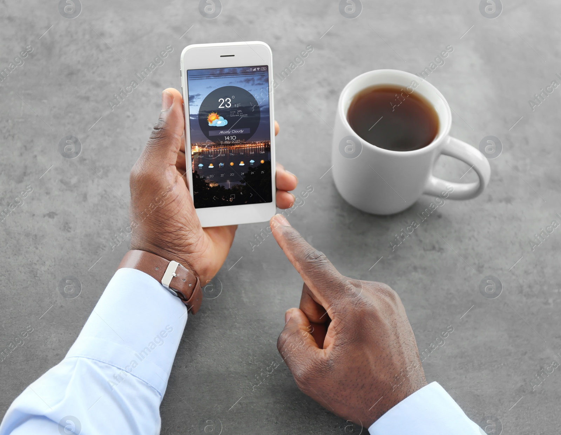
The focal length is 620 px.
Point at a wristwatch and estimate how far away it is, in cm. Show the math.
Location: (168, 276)
Edge pixels: (128, 251), (201, 297)
Size in the image = sqrt((201 - 128)^2 + (297 - 251)^2) = 86 px
Physical size: about 6.3 cm
Distance = focal length * physical size / size in the image = 620 * 6.3 / 86 = 45.4 cm
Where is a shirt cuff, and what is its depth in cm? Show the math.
Location: (134, 329)
Edge pixels: (132, 374), (139, 271)
Size in the image = sqrt((139 - 132)^2 + (374 - 271)^2) = 103 px
Physical size: about 7.2 cm
Distance = focal length * physical size / size in the image = 620 * 7.2 / 103 = 43.3 cm
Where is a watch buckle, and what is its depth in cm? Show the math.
Location: (170, 276)
Edge pixels: (169, 291), (171, 260)
Size in the image = sqrt((171 - 169)^2 + (291 - 260)^2) = 31 px
Physical size: about 2.3 cm
Distance = focal length * physical size / size in the image = 620 * 2.3 / 31 = 46.0 cm
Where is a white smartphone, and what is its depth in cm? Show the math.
Location: (230, 132)
Edge pixels: (225, 43), (235, 223)
Size in the image = sqrt((235 - 225)^2 + (223 - 43)^2) = 180 px
Physical size: about 13.8 cm
Distance = focal length * physical size / size in the image = 620 * 13.8 / 180 = 47.5 cm
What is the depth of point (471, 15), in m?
0.614
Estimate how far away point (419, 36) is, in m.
0.601
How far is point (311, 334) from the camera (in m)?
0.440
